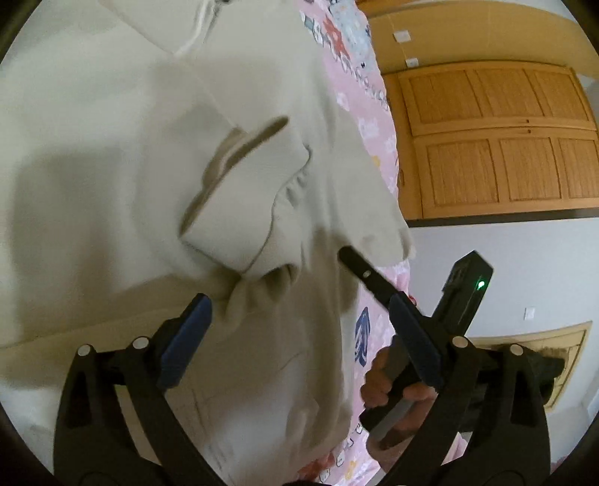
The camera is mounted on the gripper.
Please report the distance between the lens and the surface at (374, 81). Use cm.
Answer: ~66 cm
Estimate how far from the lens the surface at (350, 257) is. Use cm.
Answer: ~22 cm
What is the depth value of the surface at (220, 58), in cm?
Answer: ~14 cm
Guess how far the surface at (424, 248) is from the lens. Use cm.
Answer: ~137 cm
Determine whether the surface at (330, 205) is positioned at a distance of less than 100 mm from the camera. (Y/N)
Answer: N
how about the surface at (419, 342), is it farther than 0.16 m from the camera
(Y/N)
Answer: N
